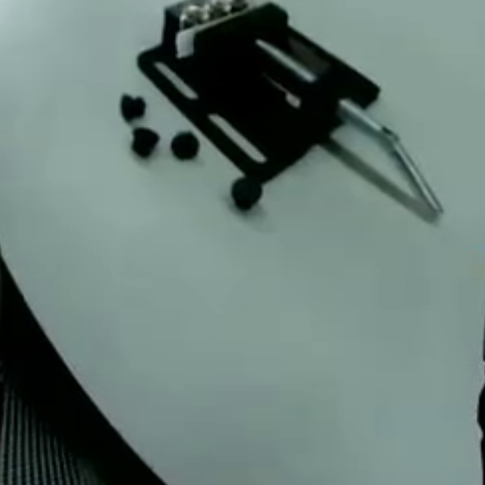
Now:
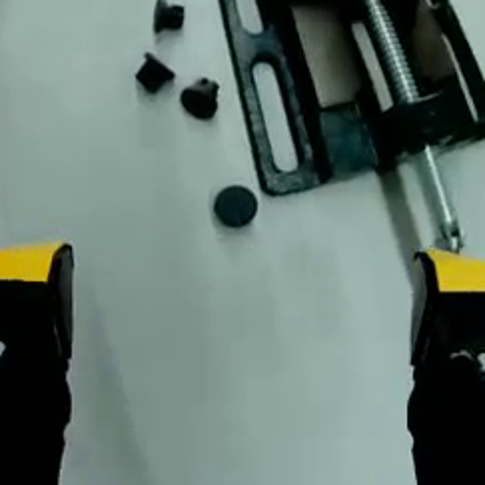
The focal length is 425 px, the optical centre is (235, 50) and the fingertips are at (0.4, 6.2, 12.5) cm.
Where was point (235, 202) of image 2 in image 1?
[241, 186]
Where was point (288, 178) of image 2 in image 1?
[265, 167]
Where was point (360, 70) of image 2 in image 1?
[275, 88]
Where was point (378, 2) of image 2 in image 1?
[267, 43]
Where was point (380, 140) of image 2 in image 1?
[310, 125]
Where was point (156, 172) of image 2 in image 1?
[176, 199]
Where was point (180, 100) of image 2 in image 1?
[171, 150]
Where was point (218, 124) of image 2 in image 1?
[202, 156]
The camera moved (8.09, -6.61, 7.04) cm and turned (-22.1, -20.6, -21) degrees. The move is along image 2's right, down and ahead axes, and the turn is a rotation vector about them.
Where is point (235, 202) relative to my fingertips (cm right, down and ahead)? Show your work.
Same point in image 1: (241, 186)
Lens distortion: small
Corrected for the turn = (241, 186) rotated by (22.1, 20.6, 21) degrees = (375, 44)
Disparity in y = 44 - 202 = -158 px
Pixels from centre = 44 - 50 = -6 px
Depth = (focal length · move down - pixels from centre · move ahead) / disparity = (425 · (-6.61) - (-6) · 7.04) / (-158) = (-2809.25 - (-42.24)) / (-158) = -2767.01 / (-158) = 17.5 cm
Right of the camera ≈ 0.0 cm
Down from the camera ≈ 6.6 cm
Offset = (right, down, depth) - fingertips = (0.0, 6.6, 17.5) - (0.4, 6.2, 12.5) = (-0.4, 0.4, 5.0) cm
Would closing now pinch that exact spot? no
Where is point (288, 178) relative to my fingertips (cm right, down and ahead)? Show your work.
Same point in image 1: (265, 167)
Lens distortion: small
Corrected for the turn = (265, 167) rotated by (22.1, 20.6, 21) degrees = (407, 37)
Disparity in y = 37 - 178 = -141 px
Pixels from centre = 37 - 50 = -13 px
Depth = (focal length · move down - pixels from centre · move ahead) / disparity = (425 · (-6.61) - (-13) · 7.04) / (-141) = (-2809.25 - (-91.52)) / (-141) = -2717.73 / (-141) = 19.3 cm
Right of the camera ≈ 2.5 cm
Down from the camera ≈ 6.0 cm
Offset = (right, down, depth) - fingertips = (2.5, 6.0, 19.3) - (0.4, 6.2, 12.5) = (2.1, -0.2, 6.8) cm
Would closing now pinch that exact spot? no
